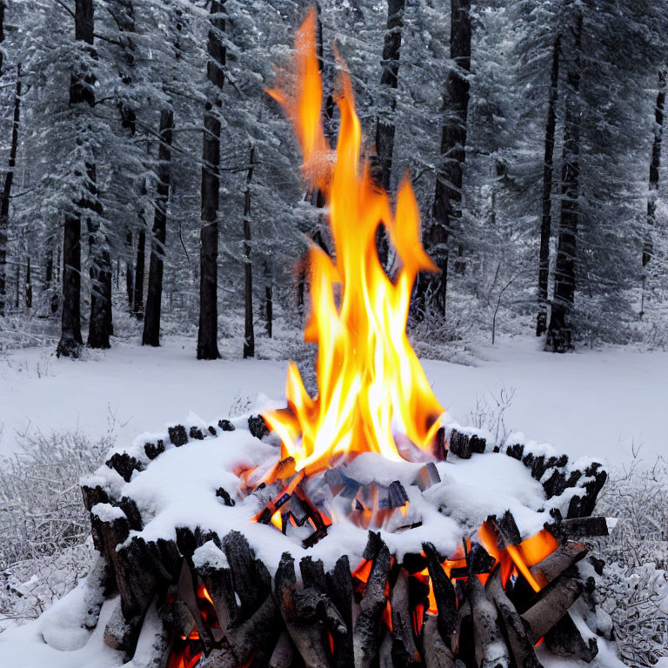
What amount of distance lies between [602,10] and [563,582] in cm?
1552

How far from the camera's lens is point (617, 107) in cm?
1397

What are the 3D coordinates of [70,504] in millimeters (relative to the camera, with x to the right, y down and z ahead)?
(-1929, 1243, 3914)

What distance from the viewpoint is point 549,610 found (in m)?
1.96

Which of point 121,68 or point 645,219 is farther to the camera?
point 645,219

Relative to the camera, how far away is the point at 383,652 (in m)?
1.87

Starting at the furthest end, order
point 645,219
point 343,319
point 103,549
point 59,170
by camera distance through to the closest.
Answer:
1. point 645,219
2. point 59,170
3. point 343,319
4. point 103,549

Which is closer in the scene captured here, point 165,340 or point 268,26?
point 268,26

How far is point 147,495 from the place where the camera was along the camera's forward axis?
8.41ft

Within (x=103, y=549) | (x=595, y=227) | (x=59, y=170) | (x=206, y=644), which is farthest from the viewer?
(x=595, y=227)

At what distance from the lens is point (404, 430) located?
3.08 meters

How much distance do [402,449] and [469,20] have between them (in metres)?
13.1

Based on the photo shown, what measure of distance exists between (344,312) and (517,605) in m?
1.78

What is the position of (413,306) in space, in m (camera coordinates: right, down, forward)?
(1.84, -0.63, 12.40)

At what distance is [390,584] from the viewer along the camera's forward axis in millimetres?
2041

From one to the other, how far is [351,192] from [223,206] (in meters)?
16.8

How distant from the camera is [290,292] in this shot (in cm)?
2633

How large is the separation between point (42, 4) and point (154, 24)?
2461 millimetres

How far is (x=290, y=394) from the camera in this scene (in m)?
3.31

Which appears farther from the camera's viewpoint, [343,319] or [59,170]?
[59,170]

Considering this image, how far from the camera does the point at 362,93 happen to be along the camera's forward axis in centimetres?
1191

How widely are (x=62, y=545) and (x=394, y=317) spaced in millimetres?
2763

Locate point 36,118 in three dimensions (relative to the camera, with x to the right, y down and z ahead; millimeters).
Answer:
(-6819, -4942, 12297)
